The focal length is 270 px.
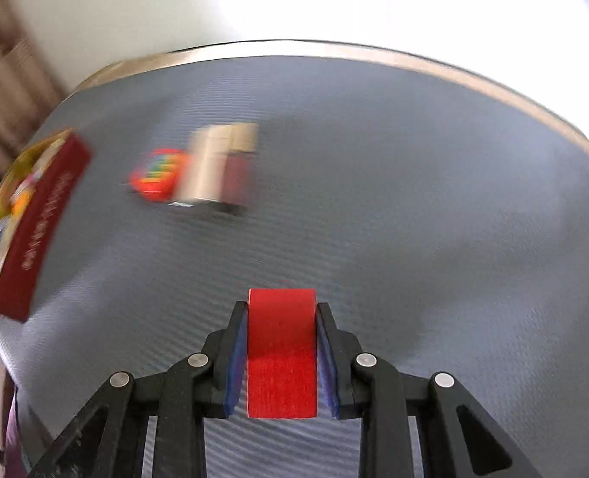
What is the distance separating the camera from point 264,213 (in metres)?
0.23

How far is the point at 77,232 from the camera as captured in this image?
0.24m

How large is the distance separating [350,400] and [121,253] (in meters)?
0.25

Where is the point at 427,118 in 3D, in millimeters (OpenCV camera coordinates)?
(164, -149, 273)

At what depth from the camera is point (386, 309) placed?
18.4 cm

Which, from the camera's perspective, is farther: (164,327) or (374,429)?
(164,327)

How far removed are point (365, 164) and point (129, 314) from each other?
259 mm

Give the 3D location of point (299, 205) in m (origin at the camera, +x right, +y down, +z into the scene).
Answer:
(0.004, -0.029, 0.229)

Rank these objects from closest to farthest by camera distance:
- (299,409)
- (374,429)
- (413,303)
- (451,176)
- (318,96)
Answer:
(374,429) → (299,409) → (413,303) → (451,176) → (318,96)

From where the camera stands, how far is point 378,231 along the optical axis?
0.21 m

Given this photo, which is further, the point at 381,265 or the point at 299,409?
the point at 381,265

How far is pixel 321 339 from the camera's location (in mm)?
99

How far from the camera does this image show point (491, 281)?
0.18m

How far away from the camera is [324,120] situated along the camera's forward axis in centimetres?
27.8

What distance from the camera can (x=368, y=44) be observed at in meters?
0.35

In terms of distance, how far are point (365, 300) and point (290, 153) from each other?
0.16 m

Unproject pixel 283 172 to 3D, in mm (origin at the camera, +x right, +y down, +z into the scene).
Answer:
(-10, -63, 245)

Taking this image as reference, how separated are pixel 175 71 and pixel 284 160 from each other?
1.161ft

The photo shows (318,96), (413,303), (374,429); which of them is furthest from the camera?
(318,96)

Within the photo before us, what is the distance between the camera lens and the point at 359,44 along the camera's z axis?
14.22 inches

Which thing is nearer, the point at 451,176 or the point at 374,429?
the point at 374,429

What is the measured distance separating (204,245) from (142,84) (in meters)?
0.42

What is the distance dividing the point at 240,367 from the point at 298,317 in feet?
0.12
